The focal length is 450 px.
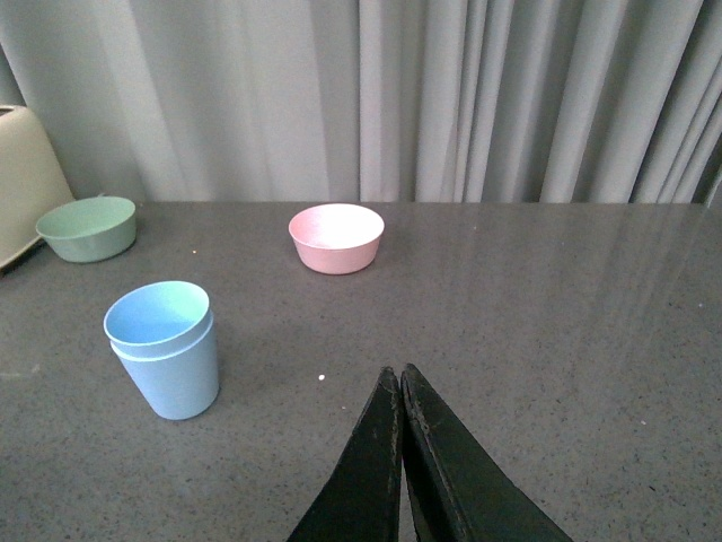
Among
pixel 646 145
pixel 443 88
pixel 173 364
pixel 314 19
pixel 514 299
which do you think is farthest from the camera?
pixel 646 145

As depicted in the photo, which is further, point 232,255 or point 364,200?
point 364,200

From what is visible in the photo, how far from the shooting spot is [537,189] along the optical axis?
75.3 centimetres

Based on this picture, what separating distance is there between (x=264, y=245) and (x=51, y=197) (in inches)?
13.00

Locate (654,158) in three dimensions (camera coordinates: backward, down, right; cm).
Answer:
(-68.3, -18.1, 45.1)

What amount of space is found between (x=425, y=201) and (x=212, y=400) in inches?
18.89

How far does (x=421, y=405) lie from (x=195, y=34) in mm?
670

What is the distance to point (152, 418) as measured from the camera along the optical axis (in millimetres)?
373

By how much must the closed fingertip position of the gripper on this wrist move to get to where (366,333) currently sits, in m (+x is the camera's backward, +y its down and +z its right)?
(-0.361, 0.036, -0.003)

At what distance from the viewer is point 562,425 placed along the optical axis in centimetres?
36.6

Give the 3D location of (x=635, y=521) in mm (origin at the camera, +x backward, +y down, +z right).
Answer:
(-302, 166, 187)

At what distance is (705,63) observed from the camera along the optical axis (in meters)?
0.586

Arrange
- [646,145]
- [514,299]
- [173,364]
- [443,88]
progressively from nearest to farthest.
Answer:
[173,364], [514,299], [443,88], [646,145]

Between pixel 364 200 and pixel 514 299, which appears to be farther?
pixel 364 200

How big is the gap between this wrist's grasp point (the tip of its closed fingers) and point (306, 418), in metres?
0.293

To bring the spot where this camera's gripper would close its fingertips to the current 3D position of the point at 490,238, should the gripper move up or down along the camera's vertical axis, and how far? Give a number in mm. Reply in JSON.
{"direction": "up", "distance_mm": 75}

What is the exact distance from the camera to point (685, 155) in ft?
2.199

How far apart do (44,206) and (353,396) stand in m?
0.547

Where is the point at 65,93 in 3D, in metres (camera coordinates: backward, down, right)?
(-0.652, -0.268, -0.433)

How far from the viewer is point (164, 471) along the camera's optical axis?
0.333 m

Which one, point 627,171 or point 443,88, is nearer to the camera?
point 443,88

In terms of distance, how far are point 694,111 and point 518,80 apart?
0.817 ft

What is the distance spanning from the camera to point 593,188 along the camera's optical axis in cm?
73.3

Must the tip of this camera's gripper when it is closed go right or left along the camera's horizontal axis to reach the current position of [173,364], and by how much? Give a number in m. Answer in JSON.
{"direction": "left", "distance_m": 0.146}

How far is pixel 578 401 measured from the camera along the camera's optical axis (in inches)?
15.25

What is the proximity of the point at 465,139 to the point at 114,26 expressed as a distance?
50.5 centimetres

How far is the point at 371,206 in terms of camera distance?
716 millimetres
